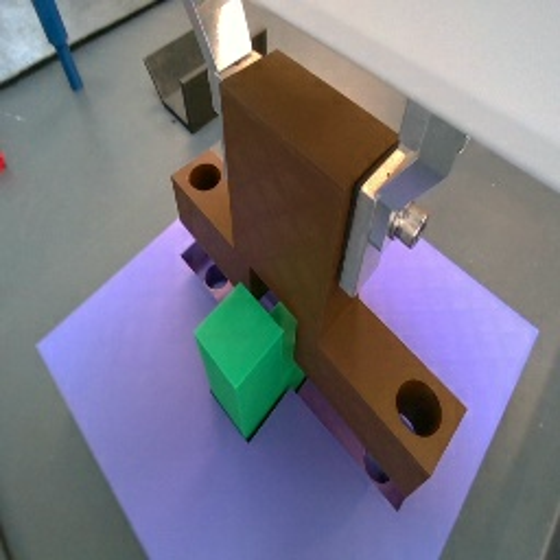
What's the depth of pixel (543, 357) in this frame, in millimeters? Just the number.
269
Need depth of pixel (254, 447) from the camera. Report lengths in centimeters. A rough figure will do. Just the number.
19
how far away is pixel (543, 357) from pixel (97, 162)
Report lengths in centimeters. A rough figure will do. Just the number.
44
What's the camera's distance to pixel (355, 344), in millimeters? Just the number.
166
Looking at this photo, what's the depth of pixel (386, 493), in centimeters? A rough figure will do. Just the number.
20
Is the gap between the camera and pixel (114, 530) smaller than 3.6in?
No
